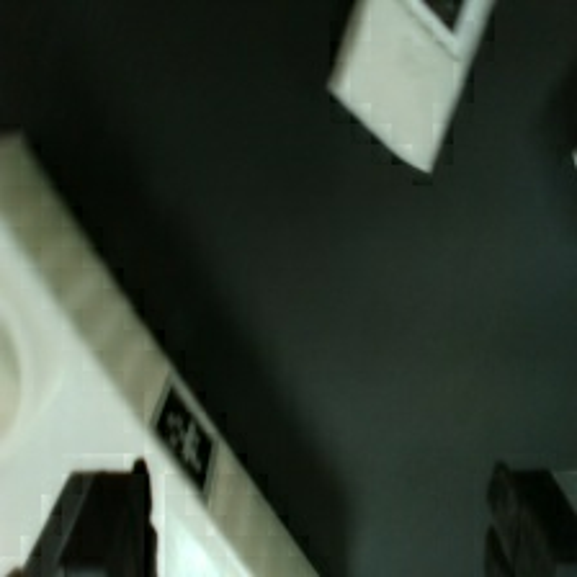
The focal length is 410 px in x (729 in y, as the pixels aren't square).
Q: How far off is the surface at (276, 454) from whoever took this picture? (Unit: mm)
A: About 163 mm.
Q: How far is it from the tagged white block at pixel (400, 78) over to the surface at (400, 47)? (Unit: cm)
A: My estimate is 0.5 cm.
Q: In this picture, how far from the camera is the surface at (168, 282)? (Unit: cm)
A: Looks like 15.1 cm.
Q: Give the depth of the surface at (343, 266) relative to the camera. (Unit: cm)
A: Maybe 15.4 cm.
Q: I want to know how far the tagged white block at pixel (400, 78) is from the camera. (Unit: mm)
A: It's 115 mm away.
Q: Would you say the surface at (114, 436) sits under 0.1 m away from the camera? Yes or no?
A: no
